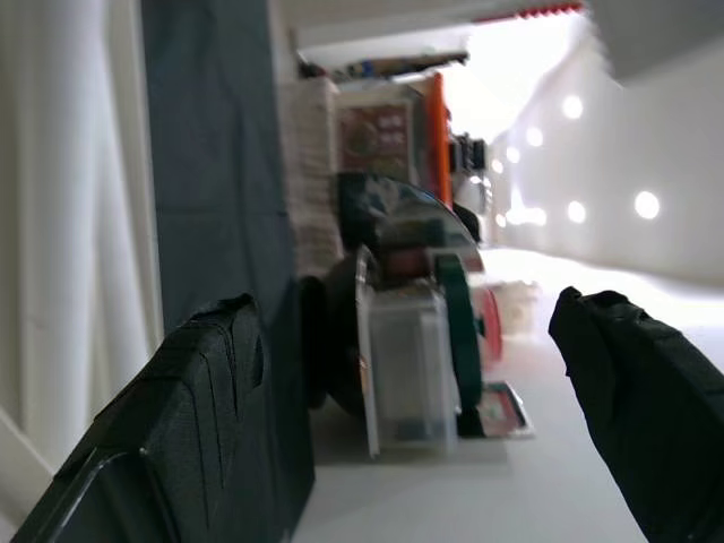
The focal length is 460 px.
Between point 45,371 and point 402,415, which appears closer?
point 45,371

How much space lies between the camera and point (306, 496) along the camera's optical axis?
696 mm

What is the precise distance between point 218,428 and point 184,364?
0.015m

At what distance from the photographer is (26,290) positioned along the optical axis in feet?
0.602

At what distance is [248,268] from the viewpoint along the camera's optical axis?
20.05 inches

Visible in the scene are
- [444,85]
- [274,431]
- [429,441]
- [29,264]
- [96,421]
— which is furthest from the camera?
[444,85]

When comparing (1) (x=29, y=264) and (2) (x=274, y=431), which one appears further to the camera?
(2) (x=274, y=431)

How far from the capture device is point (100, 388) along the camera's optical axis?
21.0 centimetres

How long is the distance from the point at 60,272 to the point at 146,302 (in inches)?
2.74

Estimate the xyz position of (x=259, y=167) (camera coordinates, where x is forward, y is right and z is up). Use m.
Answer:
(0.577, -0.130, 0.123)

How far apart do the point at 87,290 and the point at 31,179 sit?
50 mm

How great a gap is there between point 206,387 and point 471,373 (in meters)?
0.815

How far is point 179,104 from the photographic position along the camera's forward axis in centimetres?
38.5

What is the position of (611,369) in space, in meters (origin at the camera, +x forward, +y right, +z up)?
(0.082, 0.045, -0.019)

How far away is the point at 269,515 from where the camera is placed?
517mm

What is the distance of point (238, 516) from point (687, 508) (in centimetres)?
43.8

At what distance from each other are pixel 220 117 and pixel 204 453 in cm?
45.1

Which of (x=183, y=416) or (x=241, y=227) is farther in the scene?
(x=241, y=227)

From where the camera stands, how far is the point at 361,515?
76.4cm

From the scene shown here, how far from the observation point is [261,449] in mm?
505

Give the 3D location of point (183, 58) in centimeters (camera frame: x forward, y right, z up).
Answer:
(39.9, -15.7, 18.2)

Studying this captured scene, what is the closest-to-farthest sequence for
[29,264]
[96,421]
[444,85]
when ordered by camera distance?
1. [96,421]
2. [29,264]
3. [444,85]

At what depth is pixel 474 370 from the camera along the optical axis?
84.0 centimetres
